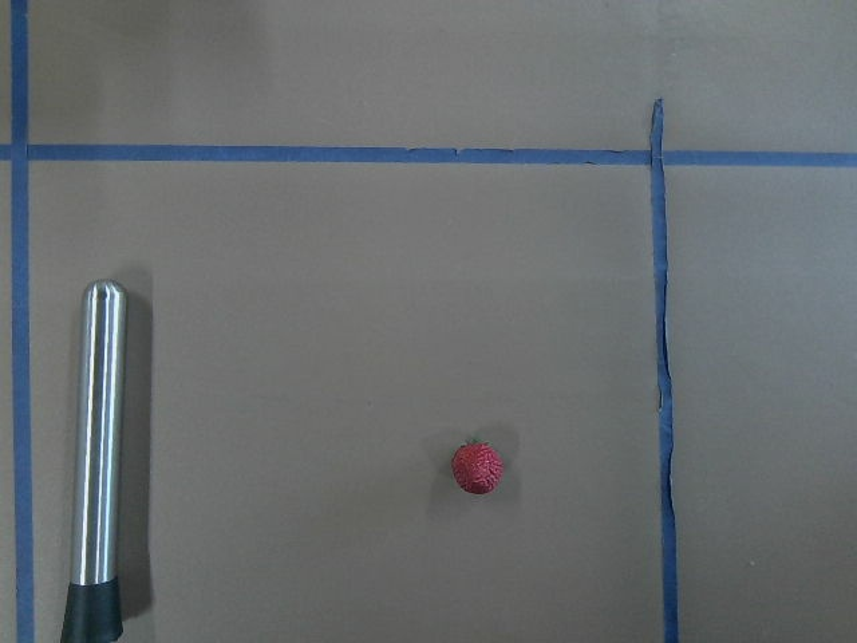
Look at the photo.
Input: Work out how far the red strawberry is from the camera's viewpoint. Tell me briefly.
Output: The camera is separated from the red strawberry by 14.4in.
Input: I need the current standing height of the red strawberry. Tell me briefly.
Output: The red strawberry rises 1.2in from the table.
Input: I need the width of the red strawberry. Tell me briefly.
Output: In reality, the red strawberry is 1.2in wide.
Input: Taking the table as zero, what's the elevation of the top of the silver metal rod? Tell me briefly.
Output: The top of the silver metal rod is 0.9in above the table.
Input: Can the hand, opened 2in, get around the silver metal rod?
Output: Yes
